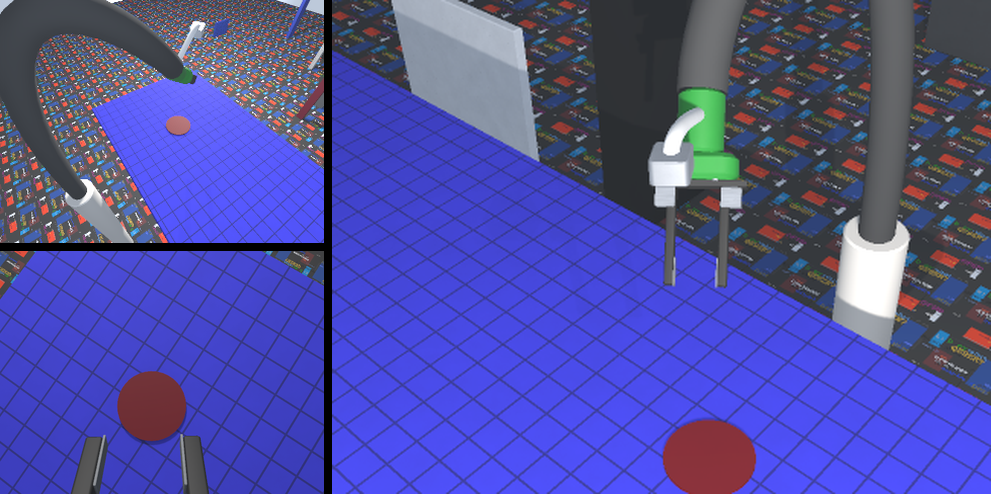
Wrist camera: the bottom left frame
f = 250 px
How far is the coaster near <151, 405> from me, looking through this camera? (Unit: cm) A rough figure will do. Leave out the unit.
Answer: 38
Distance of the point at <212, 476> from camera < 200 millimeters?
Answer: no
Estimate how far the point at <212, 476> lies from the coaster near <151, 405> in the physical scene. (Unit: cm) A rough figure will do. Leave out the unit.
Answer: 13
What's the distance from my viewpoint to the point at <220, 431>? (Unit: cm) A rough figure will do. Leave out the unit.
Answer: 37
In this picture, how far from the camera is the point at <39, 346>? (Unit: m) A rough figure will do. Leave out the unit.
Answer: 0.40
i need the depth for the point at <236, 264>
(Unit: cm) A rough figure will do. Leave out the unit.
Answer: 40
